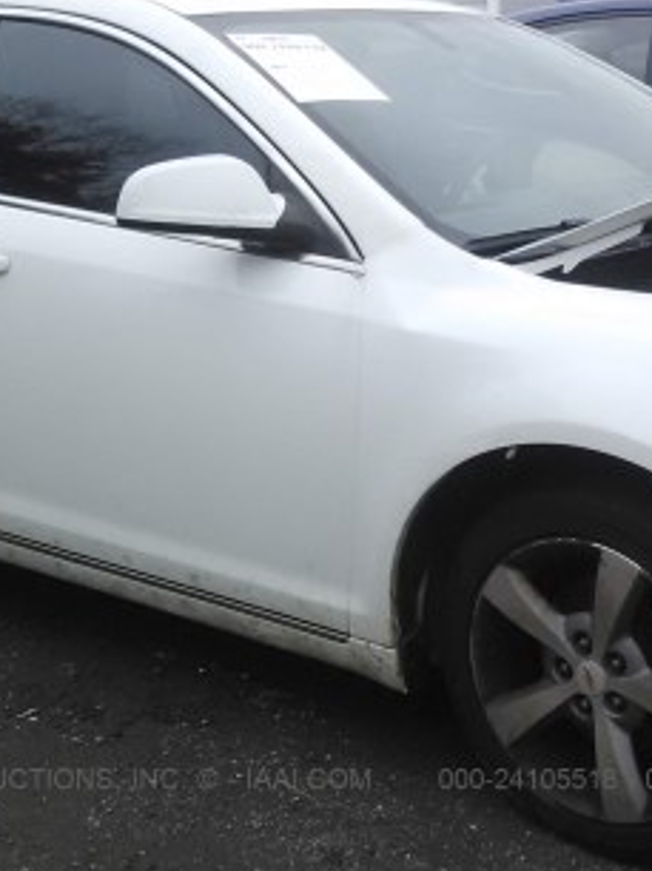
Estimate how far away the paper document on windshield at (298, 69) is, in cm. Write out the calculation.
Opposite edges: (228, 34), (389, 99)
Real size: about 37.0 cm
Size in pixels = sqrt((389 - 228)^2 + (99 - 34)^2) = 174 px
Focal length: about 1510 px
Distance from the camera = focal length * real size / size in pixels = 1510 * 37.0 / 174 = 321.1 cm
